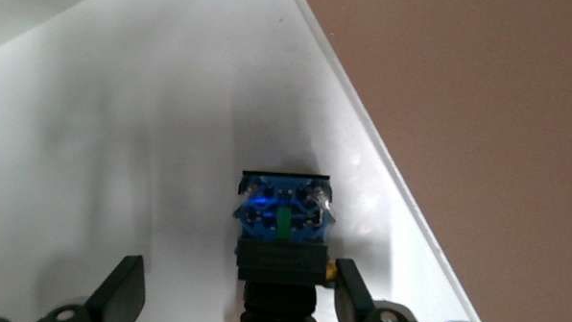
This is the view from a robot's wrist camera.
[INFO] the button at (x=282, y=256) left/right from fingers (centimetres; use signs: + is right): +1.6
